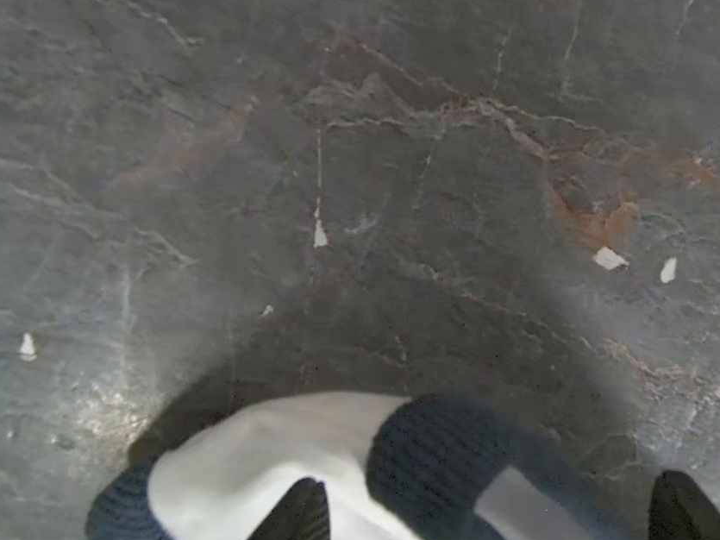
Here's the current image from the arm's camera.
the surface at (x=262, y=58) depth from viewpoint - 0.106 metres
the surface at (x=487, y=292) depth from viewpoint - 0.118 metres
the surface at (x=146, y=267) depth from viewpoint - 0.117 metres
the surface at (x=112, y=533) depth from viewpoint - 0.129 metres
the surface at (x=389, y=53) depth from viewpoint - 0.105 metres
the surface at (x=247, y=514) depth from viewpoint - 0.115 metres
